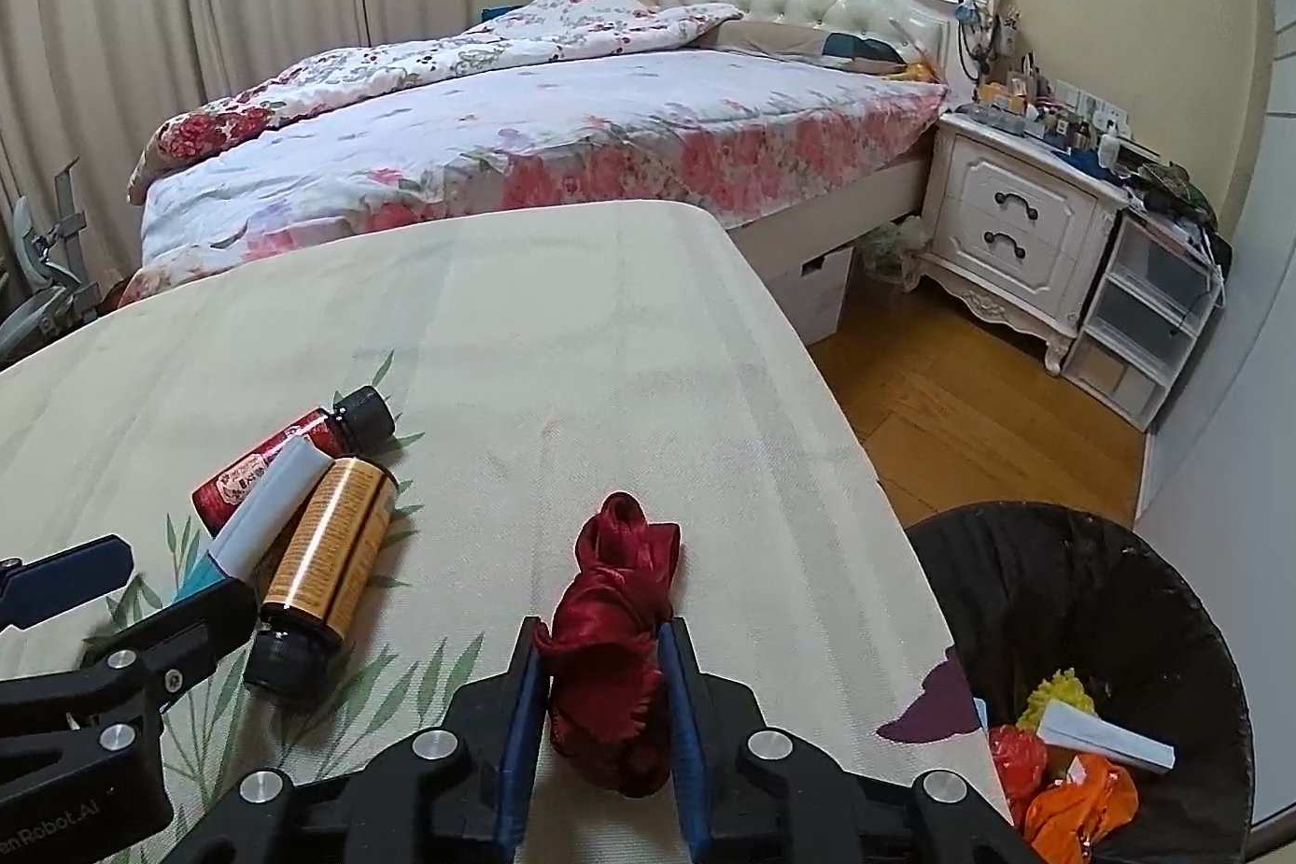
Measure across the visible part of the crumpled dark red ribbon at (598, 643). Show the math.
Physical size ≈ 2.3 cm
Endpoints: (536, 641), (657, 646)
Apparent size = √((657 − 536)² + (646 − 641)²) = 121 px
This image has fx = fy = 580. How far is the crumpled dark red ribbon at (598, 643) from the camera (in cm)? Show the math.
Depth = focal length × physical size / apparent size = 580 × 2.3 / 121 = 11.0 cm
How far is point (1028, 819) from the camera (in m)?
0.187
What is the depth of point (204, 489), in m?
0.146
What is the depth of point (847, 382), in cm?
116.2
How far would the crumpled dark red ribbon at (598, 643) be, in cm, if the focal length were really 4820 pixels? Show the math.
Depth = focal length × physical size / apparent size = 4820 × 2.3 / 121 = 91.6 cm
